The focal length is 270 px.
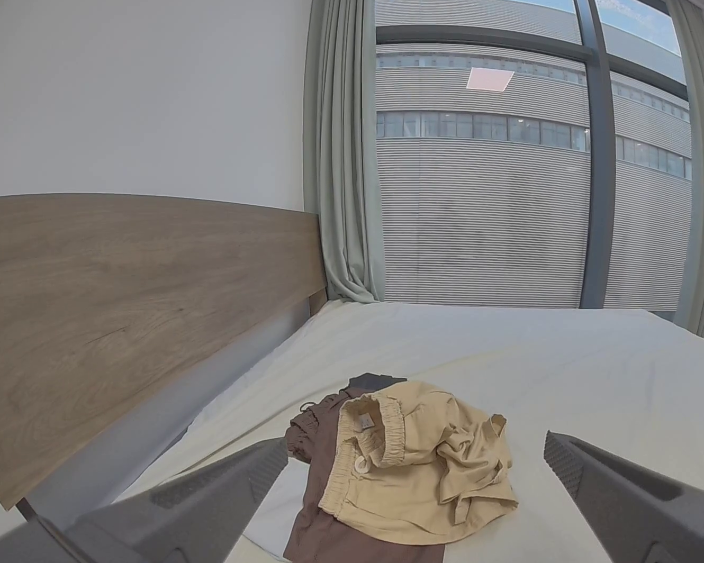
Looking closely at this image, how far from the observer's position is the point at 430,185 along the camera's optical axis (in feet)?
4.704

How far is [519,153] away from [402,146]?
2.196ft

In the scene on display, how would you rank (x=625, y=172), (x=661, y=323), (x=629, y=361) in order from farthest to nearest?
(x=625, y=172) > (x=661, y=323) > (x=629, y=361)

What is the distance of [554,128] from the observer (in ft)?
3.977

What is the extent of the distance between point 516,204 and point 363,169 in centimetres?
87.0

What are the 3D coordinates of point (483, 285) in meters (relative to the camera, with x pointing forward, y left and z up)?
(1.466, -0.752, -0.019)

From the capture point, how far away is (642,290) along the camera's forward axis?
1.099 meters

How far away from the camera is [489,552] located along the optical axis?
0.744 ft

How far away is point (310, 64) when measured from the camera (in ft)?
4.222

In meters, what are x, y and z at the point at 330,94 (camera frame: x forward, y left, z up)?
(1.276, 0.145, 0.946)

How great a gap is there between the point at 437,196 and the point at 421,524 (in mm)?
1458

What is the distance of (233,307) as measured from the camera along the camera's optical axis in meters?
0.780

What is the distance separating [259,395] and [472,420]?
0.500 m

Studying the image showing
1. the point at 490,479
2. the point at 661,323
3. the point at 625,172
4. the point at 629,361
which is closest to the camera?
the point at 490,479

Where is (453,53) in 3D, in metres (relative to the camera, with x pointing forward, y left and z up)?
(1.264, -0.517, 1.350)

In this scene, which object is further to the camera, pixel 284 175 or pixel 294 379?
pixel 284 175

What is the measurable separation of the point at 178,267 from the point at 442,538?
28.21 inches

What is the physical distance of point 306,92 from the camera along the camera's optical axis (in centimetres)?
131.9

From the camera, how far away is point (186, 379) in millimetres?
595

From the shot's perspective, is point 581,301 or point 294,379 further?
point 581,301

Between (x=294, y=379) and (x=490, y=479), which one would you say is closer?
(x=490, y=479)

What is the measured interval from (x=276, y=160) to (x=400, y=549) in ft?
4.057

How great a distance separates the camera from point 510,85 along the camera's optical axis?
123.0 centimetres
